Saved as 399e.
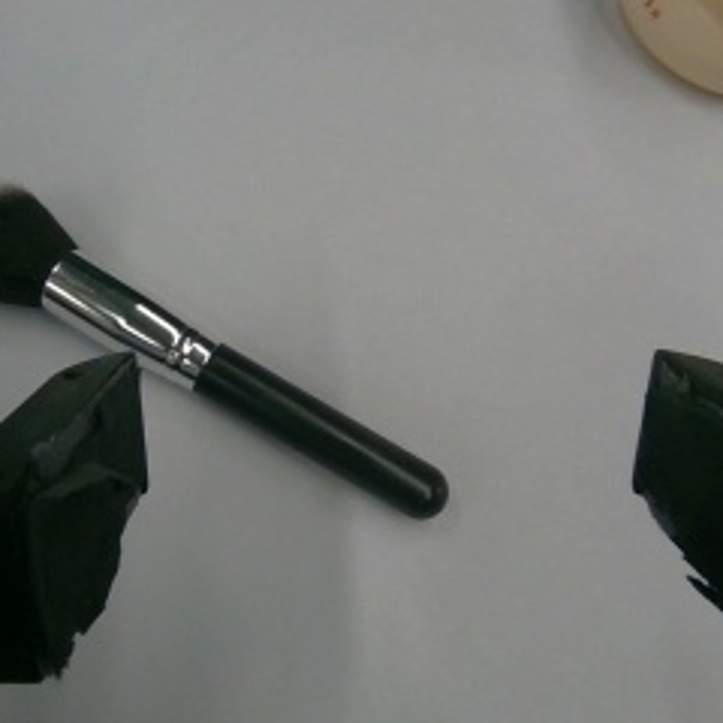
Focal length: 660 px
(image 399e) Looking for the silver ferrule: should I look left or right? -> left
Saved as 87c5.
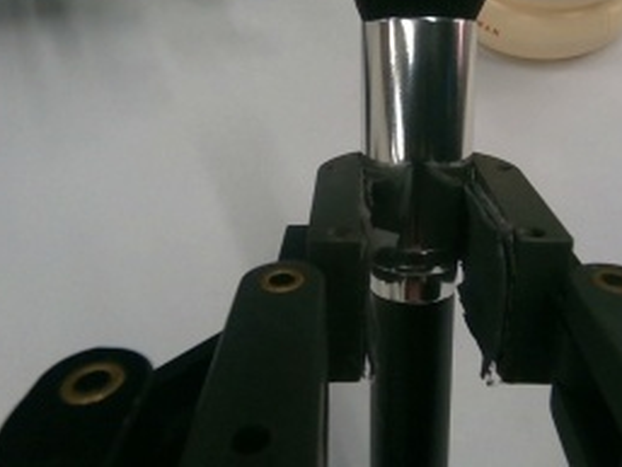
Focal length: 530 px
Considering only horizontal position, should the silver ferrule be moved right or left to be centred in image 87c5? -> left
